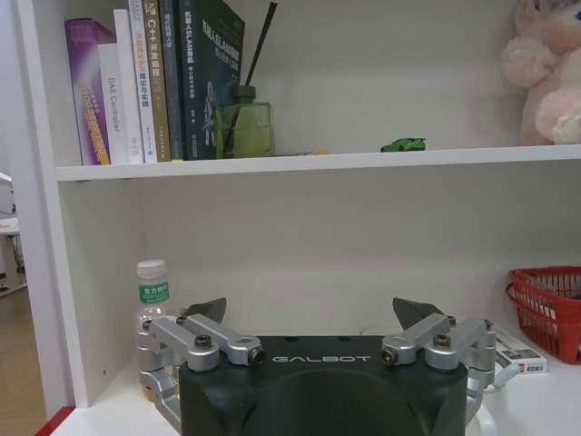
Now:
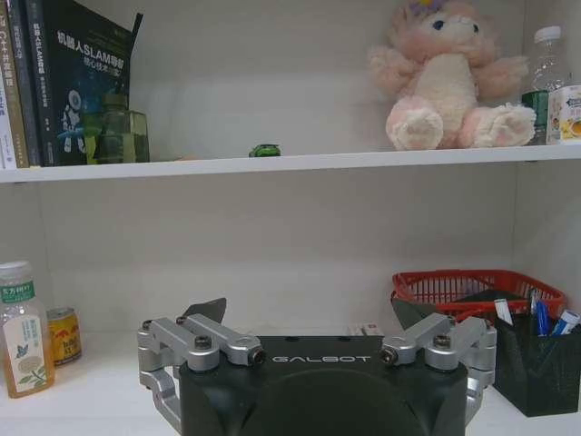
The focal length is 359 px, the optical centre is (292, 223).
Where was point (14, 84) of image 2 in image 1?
[161, 74]
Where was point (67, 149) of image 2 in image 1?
[207, 142]
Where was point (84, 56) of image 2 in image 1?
[215, 47]
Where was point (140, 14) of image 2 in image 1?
[273, 5]
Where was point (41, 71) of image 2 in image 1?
[189, 60]
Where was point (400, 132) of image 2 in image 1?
[569, 125]
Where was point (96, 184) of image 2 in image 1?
[200, 181]
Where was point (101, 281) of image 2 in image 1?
[201, 280]
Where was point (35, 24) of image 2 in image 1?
[187, 12]
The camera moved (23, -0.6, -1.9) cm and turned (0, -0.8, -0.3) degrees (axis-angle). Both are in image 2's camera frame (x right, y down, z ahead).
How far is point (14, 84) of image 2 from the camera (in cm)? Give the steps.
In image 1: (161, 74)
Lens distortion: small
Corrected for the turn = (161, 74) rotated by (0, 0.8, 0.3) degrees = (167, 74)
Parallax in x = 167 - 14 = 153 px
Pixels from centre = 167 - 292 = -125 px
Depth = (focal length * move right - pixels from centre * move ahead) / parallax = (359 * 23 - (-125) * (-1.9)) / 153 = (8257 - 237.5) / 153 = 8019.5 / 153 = 52.4 cm
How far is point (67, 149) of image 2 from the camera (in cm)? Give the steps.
In image 1: (207, 142)
Lens distortion: small
Corrected for the turn = (207, 142) rotated by (0, 0.8, 0.3) degrees = (213, 142)
Parallax in x = 213 - 67 = 146 px
Pixels from centre = 213 - 292 = -79 px
Depth = (focal length * move right - pixels from centre * move ahead) / parallax = (359 * 23 - (-79) * (-1.9)) / 146 = (8257 - 150.1) / 146 = 8106.9 / 146 = 55.5 cm
